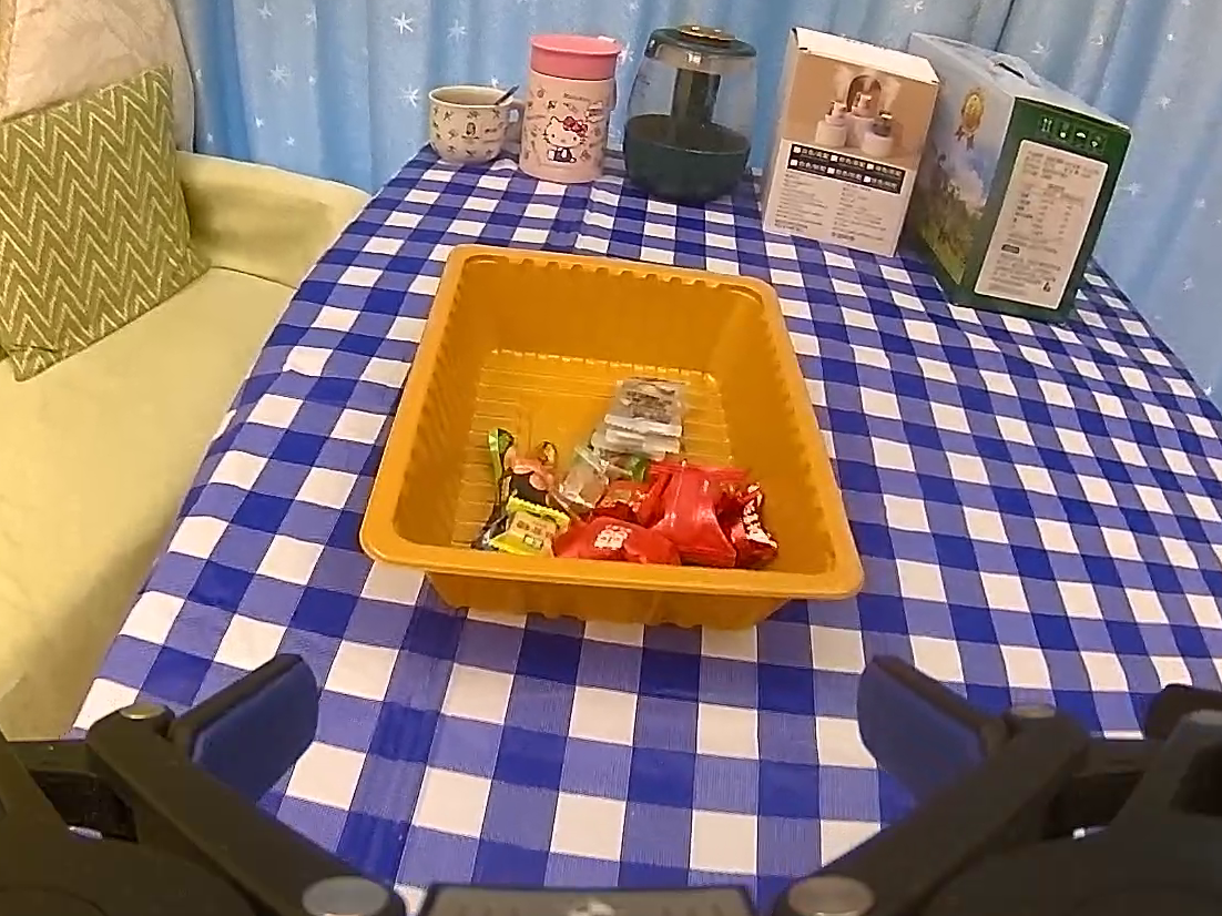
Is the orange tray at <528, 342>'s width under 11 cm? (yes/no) no
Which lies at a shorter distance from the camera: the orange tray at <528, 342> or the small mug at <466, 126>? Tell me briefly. the orange tray
